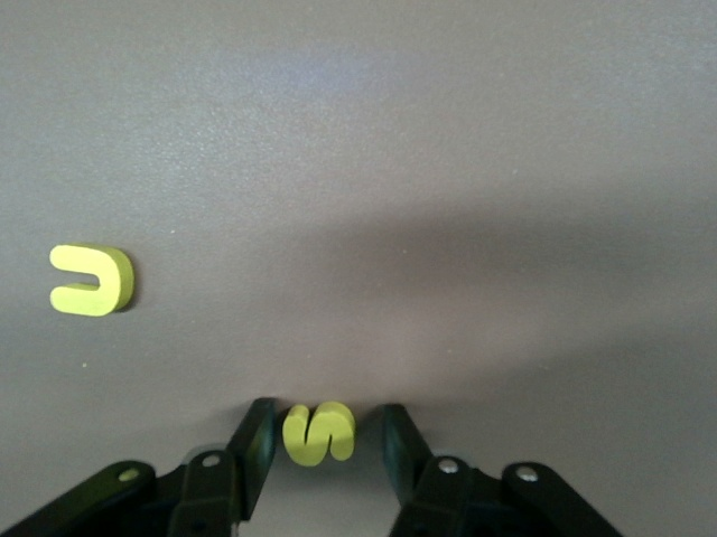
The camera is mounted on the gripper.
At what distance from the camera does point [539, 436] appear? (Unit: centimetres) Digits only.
15.0
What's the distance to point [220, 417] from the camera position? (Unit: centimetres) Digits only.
15.7
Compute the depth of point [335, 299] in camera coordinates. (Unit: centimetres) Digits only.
14.7
